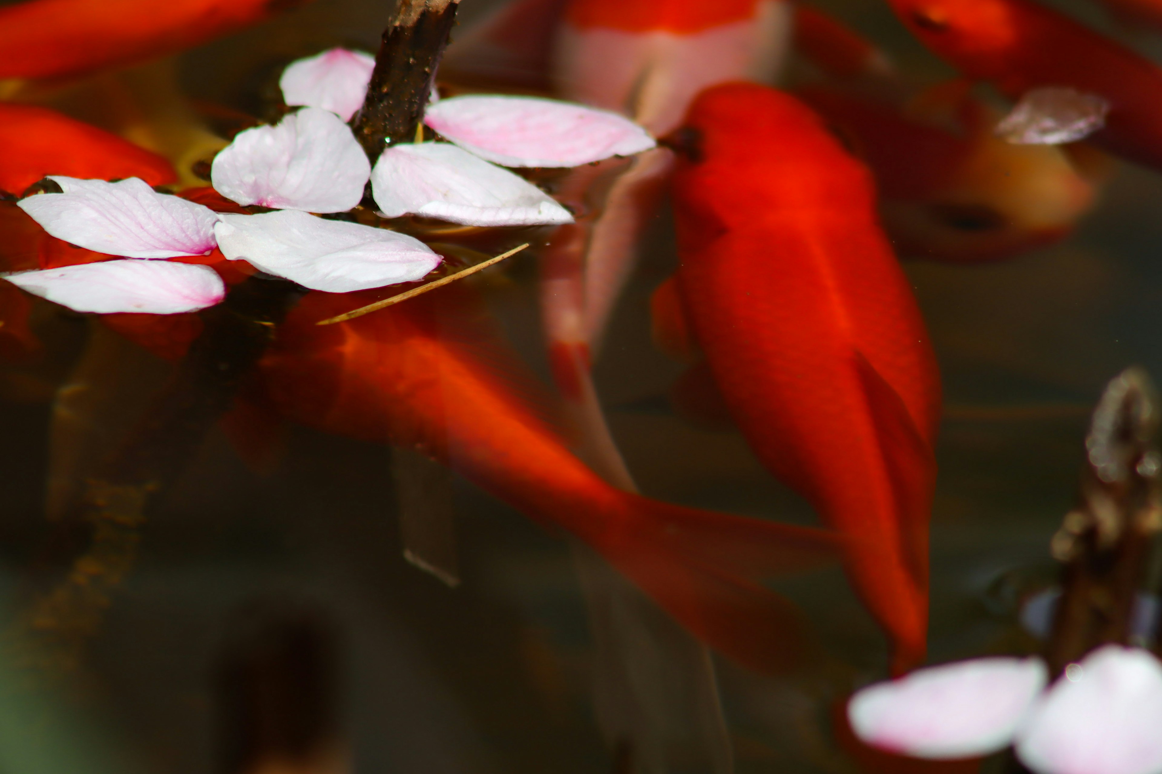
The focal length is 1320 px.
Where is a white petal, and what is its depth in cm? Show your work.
Pixel: (536, 130)
Opposite edges: (424, 119), (654, 144)
Size in pixels = √((654 - 424)² + (144 - 119)²) = 231 px
Physical size ≈ 1.8 cm
Distance from the camera = focal length · physical size / size in pixels = 1320 · 1.8 / 231 = 10.3 cm
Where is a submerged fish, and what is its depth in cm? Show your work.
Pixel: (809, 335)
Opposite edges: (720, 88), (920, 656)
Size in pixels = √((920 - 720)² + (656 - 88)²) = 602 px
Physical size ≈ 4.2 cm
Distance from the camera = focal length · physical size / size in pixels = 1320 · 4.2 / 602 = 9.2 cm
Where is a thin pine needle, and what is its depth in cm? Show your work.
Pixel: (420, 288)
Opposite edges: (315, 323), (526, 246)
Size in pixels = √((526 - 315)² + (323 - 246)²) = 225 px
Physical size ≈ 1.6 cm
Distance from the camera = focal length · physical size / size in pixels = 1320 · 1.6 / 225 = 9.4 cm
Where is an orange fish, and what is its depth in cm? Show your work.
Pixel: (530, 463)
Opposite edges: (288, 318), (799, 639)
Size in pixels = √((799 - 288)² + (639 - 318)²) = 603 px
Physical size ≈ 3.9 cm
Distance from the camera = focal length · physical size / size in pixels = 1320 · 3.9 / 603 = 8.5 cm
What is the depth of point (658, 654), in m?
0.08
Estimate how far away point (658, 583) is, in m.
0.08
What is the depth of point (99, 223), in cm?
8.9
